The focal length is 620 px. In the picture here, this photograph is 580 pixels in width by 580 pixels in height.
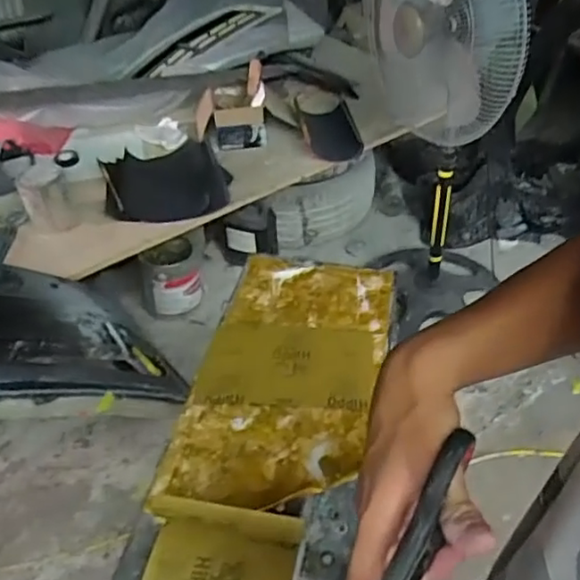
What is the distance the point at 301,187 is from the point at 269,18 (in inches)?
24.04

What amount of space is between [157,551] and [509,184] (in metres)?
1.729

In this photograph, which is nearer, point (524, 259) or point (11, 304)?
point (11, 304)

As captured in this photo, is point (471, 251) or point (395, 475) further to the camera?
point (471, 251)

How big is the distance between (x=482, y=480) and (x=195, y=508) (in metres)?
1.011

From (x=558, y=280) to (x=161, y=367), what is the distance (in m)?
0.941

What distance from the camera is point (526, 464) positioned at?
142.0cm

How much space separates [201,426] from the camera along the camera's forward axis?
76.7 cm

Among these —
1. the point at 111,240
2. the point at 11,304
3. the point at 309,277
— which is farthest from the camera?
the point at 111,240

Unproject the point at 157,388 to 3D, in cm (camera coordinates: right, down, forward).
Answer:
(-22.8, 17.1, 113.4)

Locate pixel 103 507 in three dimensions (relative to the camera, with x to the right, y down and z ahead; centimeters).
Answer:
(-40.0, 47.1, 143.9)

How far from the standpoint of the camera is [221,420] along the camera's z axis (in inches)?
30.30

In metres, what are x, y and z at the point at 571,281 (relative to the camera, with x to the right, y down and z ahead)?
(0.184, -0.005, 0.386)

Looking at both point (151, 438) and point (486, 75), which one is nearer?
point (486, 75)

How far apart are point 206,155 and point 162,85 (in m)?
0.286

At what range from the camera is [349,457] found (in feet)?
2.389

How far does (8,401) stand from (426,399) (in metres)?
0.725

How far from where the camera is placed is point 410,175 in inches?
95.39

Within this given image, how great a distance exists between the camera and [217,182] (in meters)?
1.532

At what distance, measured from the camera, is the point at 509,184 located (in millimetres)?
2010

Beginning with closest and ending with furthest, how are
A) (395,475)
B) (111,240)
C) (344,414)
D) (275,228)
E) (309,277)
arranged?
(395,475) < (344,414) < (309,277) < (111,240) < (275,228)

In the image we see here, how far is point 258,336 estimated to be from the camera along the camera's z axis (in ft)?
2.820

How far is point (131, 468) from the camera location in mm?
1497
